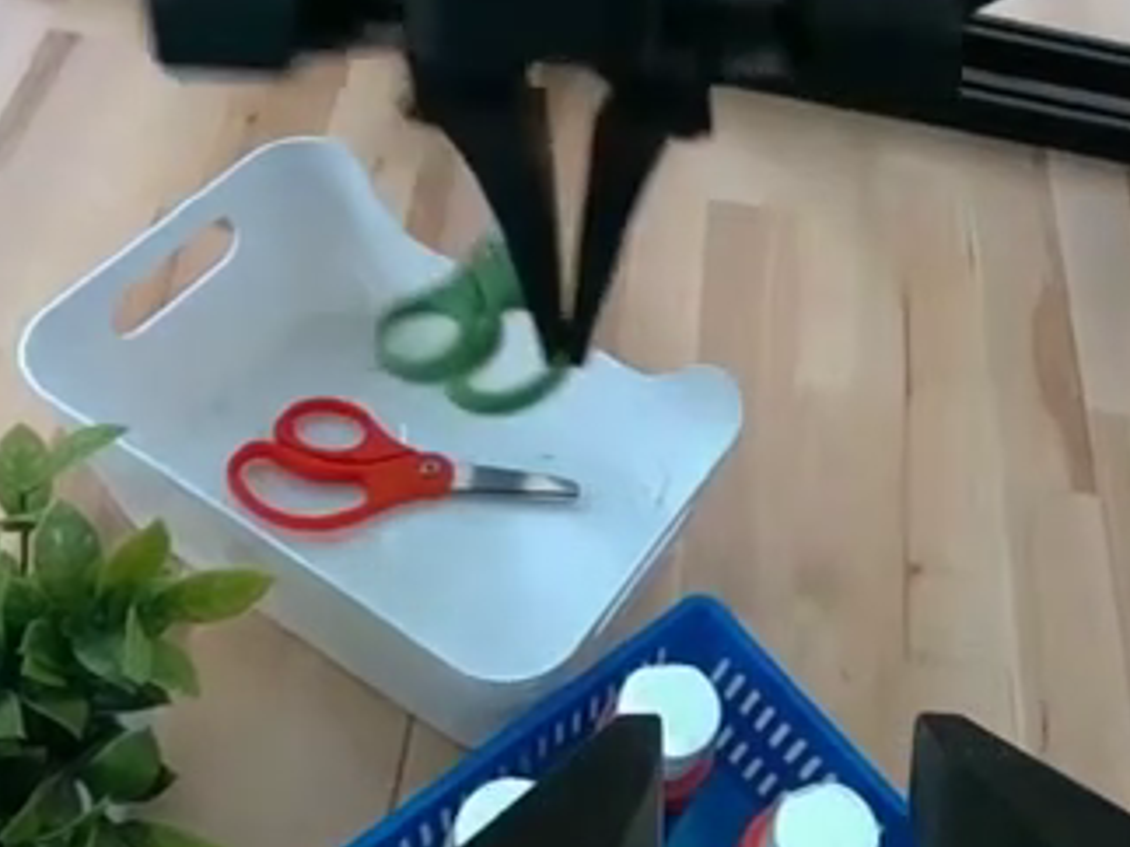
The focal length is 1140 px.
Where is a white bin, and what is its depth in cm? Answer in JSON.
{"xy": [232, 285], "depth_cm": 40.1}
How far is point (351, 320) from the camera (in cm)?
43.9
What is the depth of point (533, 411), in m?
0.435
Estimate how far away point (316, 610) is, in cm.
34.5
